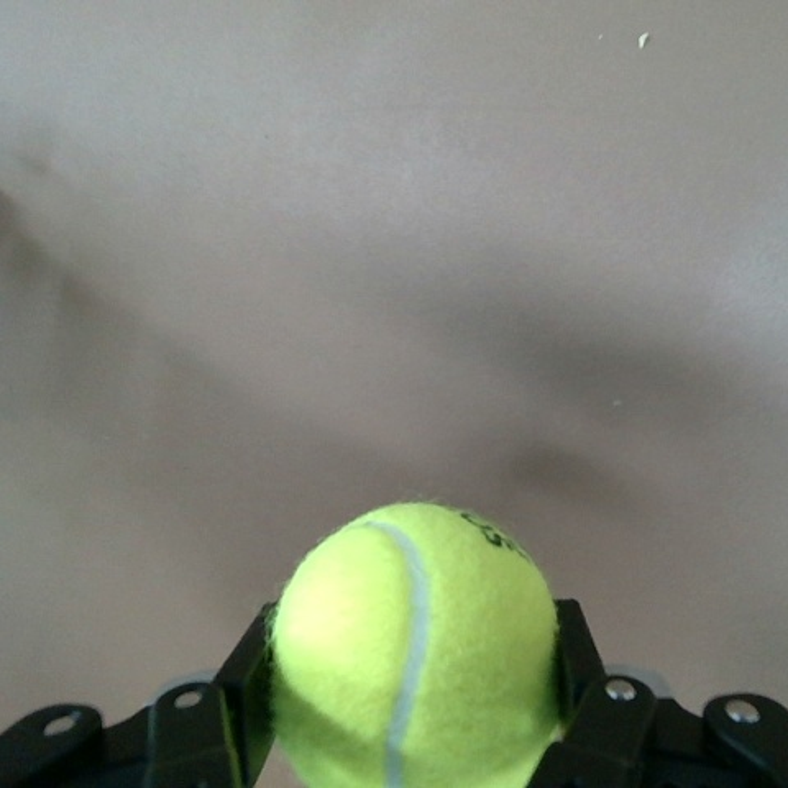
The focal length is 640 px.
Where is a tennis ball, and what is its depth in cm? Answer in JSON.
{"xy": [414, 627], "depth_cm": 11.2}
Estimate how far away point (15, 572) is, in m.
0.48
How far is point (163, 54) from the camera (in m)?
0.38
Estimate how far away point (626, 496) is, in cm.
28.0
